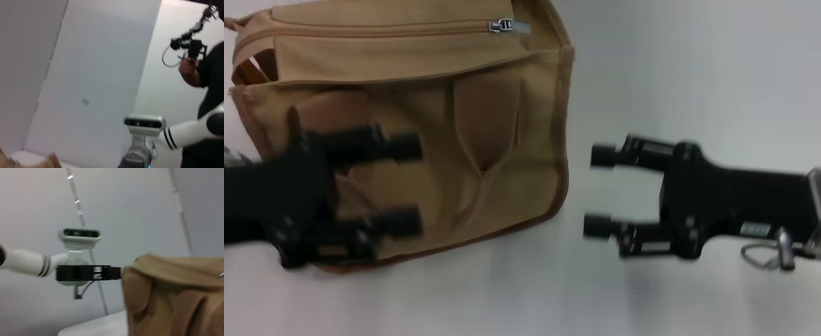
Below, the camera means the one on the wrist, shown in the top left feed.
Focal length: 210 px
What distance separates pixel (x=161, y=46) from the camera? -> Around 1353 millimetres
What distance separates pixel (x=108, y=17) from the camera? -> Around 906 millimetres
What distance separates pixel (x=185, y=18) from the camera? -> Around 1367 millimetres
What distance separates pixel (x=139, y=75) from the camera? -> Around 905 millimetres
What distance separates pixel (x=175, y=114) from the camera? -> Around 1333 millimetres
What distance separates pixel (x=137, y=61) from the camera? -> Around 907 millimetres
